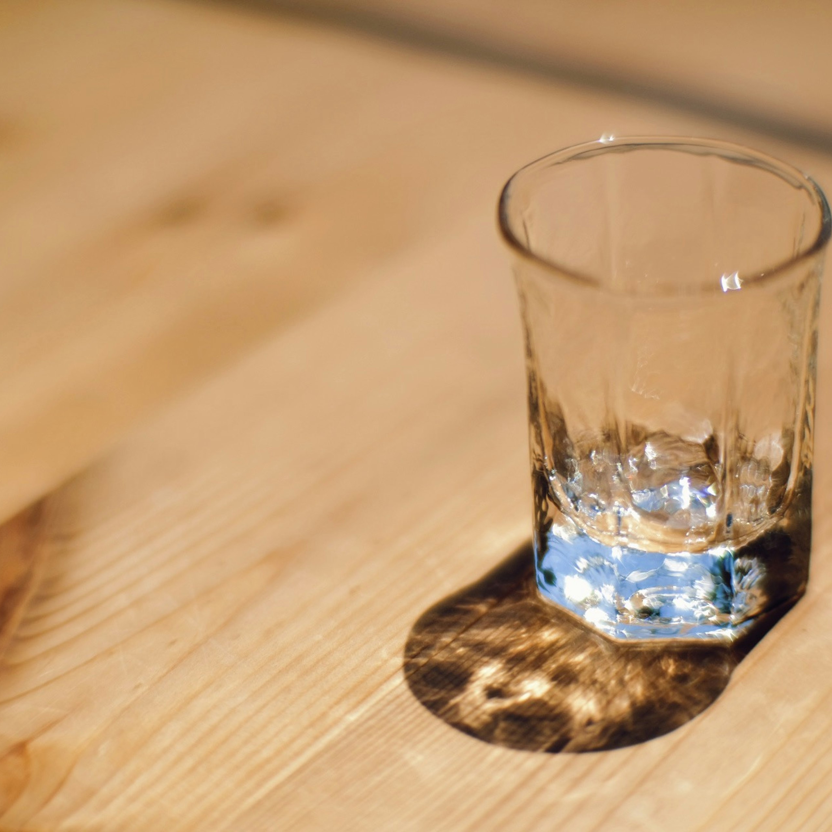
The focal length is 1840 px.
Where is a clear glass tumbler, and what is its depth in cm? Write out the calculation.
Pixel: (668, 377)
Edge pixels: (660, 141), (679, 635)
Size in pixels = sqrt((679 - 660)^2 + (635 - 141)^2) = 494 px
True size: about 8.7 cm
Depth = focal length * true size / size in pixels = 1840 * 8.7 / 494 = 32.4 cm
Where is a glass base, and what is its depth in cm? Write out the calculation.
Pixel: (673, 579)
Edge pixels: (538, 584), (808, 571)
Size in pixels = sqrt((808 - 538)^2 + (584 - 571)^2) = 270 px
True size: about 4.8 cm
Depth = focal length * true size / size in pixels = 1840 * 4.8 / 270 = 32.7 cm
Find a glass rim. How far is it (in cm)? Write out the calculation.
Pixel: (683, 147)
Edge pixels: (498, 207), (830, 210)
Size in pixels = sqrt((830 - 498)^2 + (210 - 207)^2) = 332 px
True size: about 5.7 cm
Depth = focal length * true size / size in pixels = 1840 * 5.7 / 332 = 31.6 cm
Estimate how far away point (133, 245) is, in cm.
44.9
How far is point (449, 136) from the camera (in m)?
0.49
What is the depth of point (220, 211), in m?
0.46
